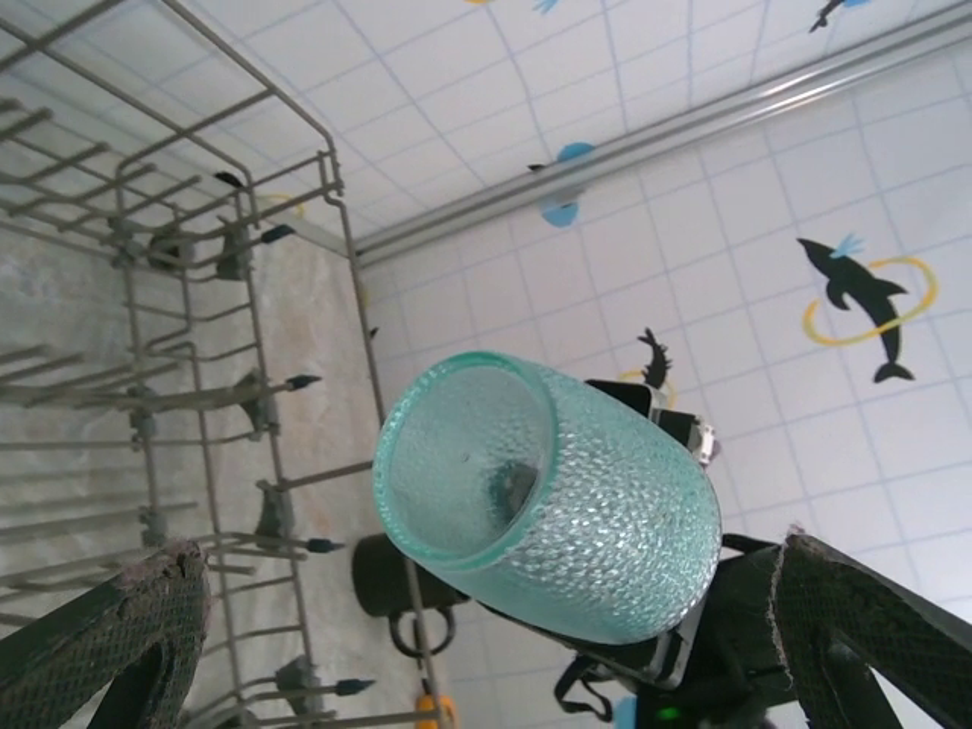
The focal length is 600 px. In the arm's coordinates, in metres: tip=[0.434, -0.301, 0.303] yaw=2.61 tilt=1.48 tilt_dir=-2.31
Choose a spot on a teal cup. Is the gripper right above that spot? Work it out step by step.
Teal cup: at (547, 494)
Spot straight below the gripper: left of the picture
Gap right in the picture ≈ 0.023 m
Gap up in the picture ≈ 0.031 m
Picture right, in the arm's axes = (cos(yaw), sin(yaw)) = (cos(2.61), sin(2.61)) = (-0.862, 0.507)
Picture up, in the arm's axes = (-sin(yaw), cos(yaw)) = (-0.507, -0.862)
Move = gap right × picture right + gap up × picture up = 0.023 × (-0.862, 0.507) + 0.031 × (-0.507, -0.862) = (-0.036, -0.015) m
Goal = tip + move = (0.434, -0.301) + (-0.036, -0.015) = (0.398, -0.316) m
Distance to move = √((-0.036)² + (-0.015)²) = 0.039 m
Lined up (within 0.02 m)? 0.039 ≥ 0.02, so no
